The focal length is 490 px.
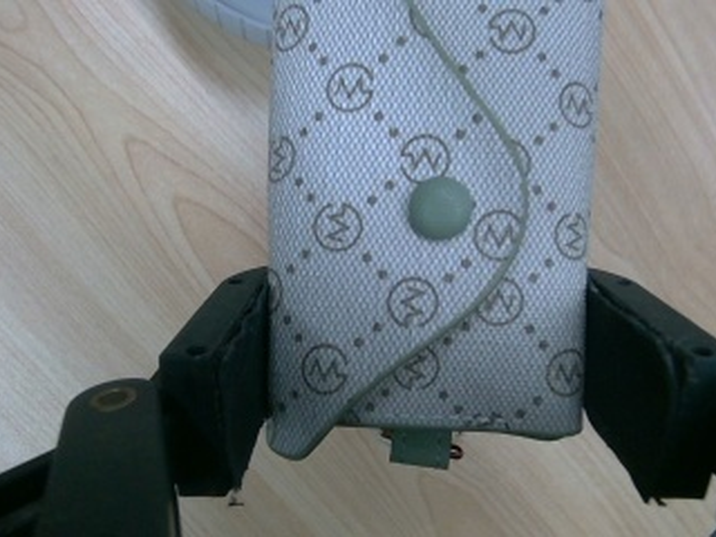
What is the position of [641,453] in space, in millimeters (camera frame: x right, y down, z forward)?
(43, 28, 71)

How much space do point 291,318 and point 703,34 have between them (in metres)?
0.24

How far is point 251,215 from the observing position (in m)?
0.19

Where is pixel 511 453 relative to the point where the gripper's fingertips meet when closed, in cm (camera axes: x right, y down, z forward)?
(5.1, 7.2, 9.2)

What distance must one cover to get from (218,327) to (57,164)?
5.88 inches

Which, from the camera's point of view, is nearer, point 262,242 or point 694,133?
point 262,242

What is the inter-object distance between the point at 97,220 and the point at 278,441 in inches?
5.38

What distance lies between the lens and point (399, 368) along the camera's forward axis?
84 mm

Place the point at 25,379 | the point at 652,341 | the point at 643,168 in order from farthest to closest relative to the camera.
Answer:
the point at 643,168 > the point at 25,379 > the point at 652,341

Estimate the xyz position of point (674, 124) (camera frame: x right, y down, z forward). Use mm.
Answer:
(144, -66, 214)

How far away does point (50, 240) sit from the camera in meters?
0.18

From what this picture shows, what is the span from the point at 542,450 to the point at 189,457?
178mm

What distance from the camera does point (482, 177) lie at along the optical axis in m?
0.08

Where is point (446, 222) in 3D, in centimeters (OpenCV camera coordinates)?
(1.5, -0.8, 8.0)

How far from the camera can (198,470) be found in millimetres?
71

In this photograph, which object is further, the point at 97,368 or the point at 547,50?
the point at 97,368

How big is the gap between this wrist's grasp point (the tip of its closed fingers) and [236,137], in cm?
11.5

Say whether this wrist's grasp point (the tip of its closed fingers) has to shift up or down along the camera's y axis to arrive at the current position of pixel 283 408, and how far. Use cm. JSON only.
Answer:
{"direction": "down", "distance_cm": 1.9}

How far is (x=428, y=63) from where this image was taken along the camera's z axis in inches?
3.13

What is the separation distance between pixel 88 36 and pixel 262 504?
0.622 feet

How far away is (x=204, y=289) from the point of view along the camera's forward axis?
0.19 m

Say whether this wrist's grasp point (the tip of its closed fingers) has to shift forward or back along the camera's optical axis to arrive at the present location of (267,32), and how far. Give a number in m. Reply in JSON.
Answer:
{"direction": "forward", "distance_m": 0.067}

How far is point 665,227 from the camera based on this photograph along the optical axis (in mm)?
214

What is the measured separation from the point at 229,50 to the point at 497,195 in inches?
5.93

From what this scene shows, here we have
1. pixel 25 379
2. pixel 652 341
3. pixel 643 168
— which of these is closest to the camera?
pixel 652 341

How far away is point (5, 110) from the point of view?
18.1cm

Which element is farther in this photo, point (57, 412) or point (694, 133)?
point (694, 133)
